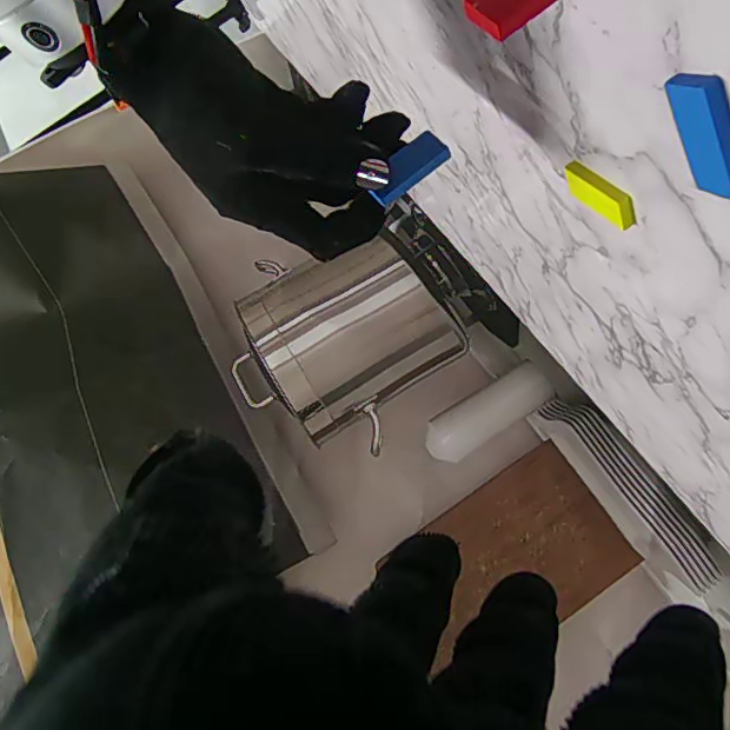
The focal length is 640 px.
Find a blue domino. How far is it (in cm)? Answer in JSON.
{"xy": [695, 92], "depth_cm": 20.4}
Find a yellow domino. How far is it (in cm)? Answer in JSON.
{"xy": [591, 186], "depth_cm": 32.0}
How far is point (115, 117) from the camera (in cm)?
103.8
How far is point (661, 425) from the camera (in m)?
0.532
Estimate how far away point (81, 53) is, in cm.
26.7
